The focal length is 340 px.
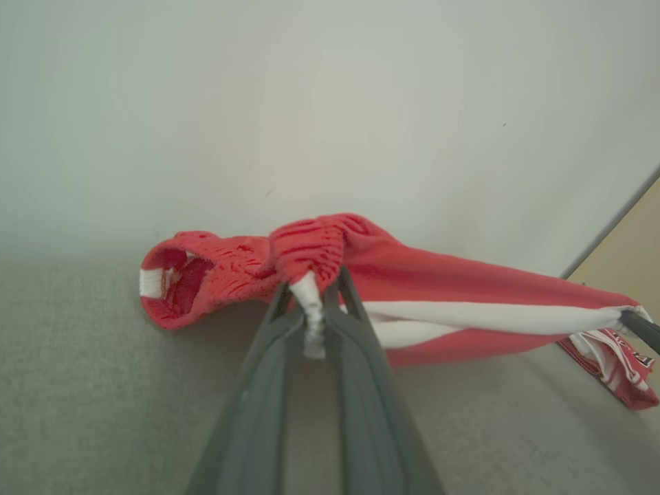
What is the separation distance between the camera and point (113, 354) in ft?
0.551

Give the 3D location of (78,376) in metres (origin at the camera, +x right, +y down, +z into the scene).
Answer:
(-0.123, 0.063, 0.150)

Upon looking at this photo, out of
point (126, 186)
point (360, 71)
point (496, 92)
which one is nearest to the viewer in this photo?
point (126, 186)

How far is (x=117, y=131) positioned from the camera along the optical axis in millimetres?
315

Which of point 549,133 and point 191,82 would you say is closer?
point 191,82

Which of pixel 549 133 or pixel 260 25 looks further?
pixel 549 133

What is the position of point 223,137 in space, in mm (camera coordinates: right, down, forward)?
(-119, -124, 370)

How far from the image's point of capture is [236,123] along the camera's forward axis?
14.50 inches

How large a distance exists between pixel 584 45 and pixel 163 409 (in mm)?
765

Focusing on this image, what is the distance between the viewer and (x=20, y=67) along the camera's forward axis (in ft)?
0.833

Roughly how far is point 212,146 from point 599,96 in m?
0.718

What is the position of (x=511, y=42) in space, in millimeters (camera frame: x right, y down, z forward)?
(263, -298, 495)

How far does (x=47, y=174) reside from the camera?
0.303 meters

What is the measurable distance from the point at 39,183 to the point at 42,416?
275mm

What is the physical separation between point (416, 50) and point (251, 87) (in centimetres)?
21.9

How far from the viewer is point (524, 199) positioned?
750 mm

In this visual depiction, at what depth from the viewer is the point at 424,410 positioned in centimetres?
23.5

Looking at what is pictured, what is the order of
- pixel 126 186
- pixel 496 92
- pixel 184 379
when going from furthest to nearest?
1. pixel 496 92
2. pixel 126 186
3. pixel 184 379

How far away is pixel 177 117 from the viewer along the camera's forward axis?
33.6cm

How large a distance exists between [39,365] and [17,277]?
7.6 cm

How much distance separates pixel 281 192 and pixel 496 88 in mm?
375

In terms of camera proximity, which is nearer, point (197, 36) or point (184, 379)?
point (184, 379)

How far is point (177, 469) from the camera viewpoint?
135 mm
